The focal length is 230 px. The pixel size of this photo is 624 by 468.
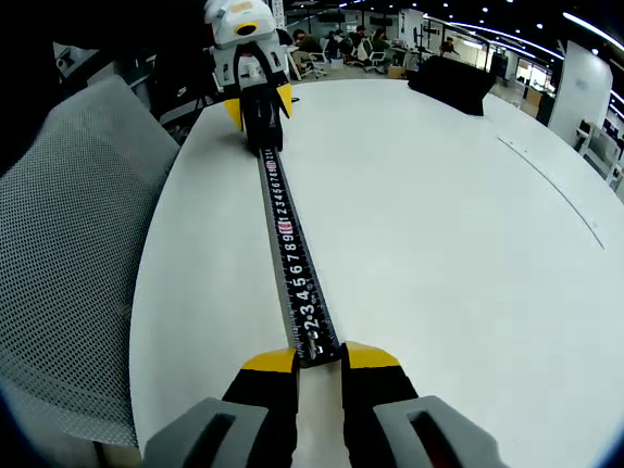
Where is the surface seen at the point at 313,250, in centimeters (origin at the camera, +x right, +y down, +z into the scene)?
(0.1, 1.3, 17.7)

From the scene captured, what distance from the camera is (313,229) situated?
19.1 cm

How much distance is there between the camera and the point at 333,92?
48.5 centimetres

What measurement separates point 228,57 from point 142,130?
0.176m

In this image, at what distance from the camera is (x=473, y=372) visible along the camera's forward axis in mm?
100

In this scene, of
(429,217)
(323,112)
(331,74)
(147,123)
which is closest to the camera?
(429,217)

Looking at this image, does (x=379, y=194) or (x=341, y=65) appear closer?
(x=379, y=194)

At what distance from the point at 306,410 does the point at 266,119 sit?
0.284 meters

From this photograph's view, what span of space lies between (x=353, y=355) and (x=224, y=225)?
163 millimetres

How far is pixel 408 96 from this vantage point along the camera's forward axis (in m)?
0.469

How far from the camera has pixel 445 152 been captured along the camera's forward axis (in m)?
0.271

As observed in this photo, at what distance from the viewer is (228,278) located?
0.540 ft

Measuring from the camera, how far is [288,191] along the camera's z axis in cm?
21.2

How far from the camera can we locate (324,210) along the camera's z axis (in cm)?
20.6

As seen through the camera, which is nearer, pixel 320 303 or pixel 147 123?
pixel 320 303

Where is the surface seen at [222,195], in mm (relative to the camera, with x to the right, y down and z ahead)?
(-97, -41, 234)

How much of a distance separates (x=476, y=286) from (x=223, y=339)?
188mm

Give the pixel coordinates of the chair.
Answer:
(55, 254)
